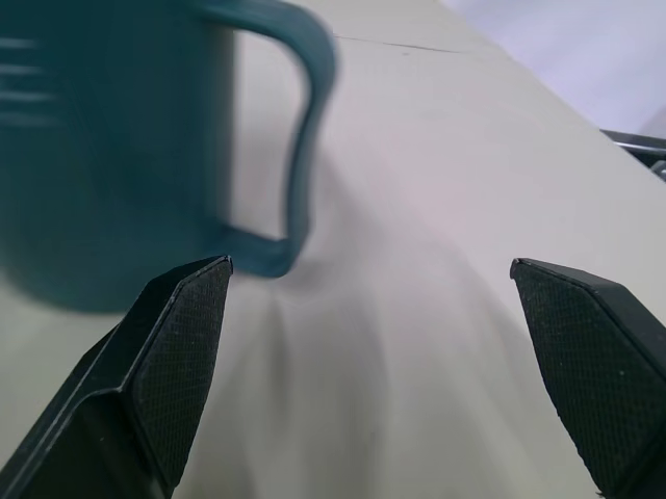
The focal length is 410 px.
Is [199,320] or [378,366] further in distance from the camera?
[378,366]

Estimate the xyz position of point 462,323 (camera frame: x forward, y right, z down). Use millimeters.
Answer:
(139, 46, 25)

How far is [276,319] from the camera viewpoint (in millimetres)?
129

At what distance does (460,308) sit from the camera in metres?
0.14

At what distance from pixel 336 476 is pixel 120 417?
0.200 ft

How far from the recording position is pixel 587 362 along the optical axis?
7.1 centimetres

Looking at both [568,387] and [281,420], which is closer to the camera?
[568,387]

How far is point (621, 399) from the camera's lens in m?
0.06

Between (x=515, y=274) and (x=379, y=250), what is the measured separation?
65 mm

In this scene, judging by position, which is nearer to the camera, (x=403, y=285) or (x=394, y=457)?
(x=394, y=457)

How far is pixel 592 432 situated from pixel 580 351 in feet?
0.04

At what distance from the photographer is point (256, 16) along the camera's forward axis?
0.279 feet

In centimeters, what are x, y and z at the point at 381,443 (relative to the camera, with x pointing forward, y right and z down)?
(10.6, 1.4, 5.0)

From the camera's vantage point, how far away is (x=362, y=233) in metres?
0.16

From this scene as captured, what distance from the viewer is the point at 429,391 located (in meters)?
0.12

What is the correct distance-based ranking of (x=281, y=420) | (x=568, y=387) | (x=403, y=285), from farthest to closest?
(x=403, y=285), (x=281, y=420), (x=568, y=387)

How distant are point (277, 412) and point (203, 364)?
0.04 metres

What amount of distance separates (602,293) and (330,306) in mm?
80

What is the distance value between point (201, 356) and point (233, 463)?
35 mm

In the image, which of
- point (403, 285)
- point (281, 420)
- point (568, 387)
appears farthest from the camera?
point (403, 285)

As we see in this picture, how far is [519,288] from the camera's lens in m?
0.10

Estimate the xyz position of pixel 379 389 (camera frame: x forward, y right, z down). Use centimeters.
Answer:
(11.7, 1.5, 4.0)

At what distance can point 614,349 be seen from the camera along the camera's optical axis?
0.07 m
